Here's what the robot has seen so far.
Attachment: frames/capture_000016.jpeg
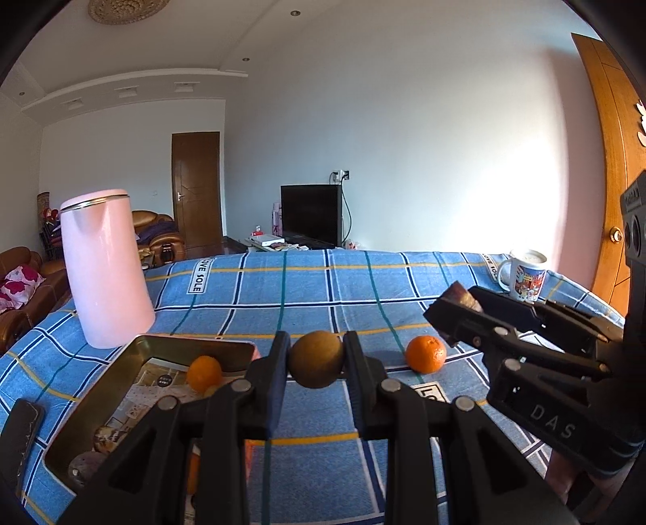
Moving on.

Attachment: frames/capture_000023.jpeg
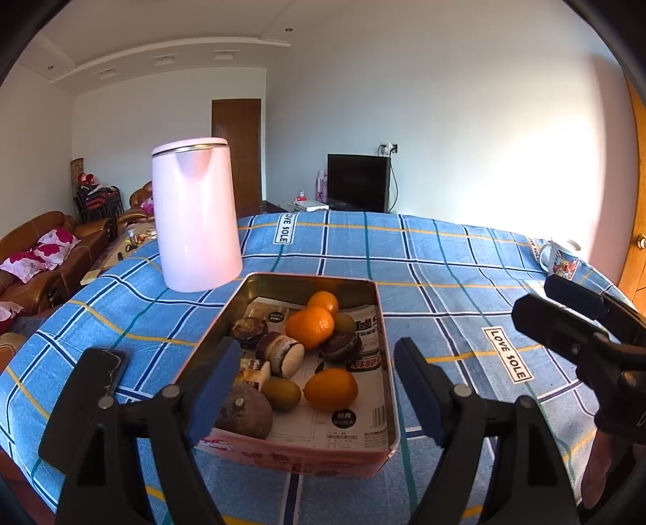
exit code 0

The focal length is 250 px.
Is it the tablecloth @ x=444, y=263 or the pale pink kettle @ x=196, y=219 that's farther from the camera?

It would be the tablecloth.

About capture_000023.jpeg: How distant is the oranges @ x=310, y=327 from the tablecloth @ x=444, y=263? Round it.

Around 33 cm.

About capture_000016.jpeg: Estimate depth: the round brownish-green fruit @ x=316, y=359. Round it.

Around 10 cm.

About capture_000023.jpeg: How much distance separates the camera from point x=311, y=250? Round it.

It's about 44 cm away.

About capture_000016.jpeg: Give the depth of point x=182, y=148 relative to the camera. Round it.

The camera is 336 cm from point x=182, y=148.

